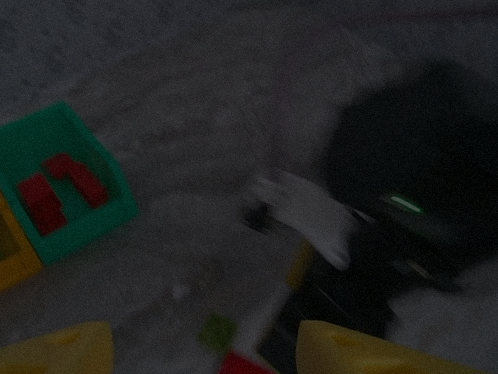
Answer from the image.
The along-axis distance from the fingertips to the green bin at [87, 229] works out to 12 inches.
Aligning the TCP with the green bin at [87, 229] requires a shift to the left.
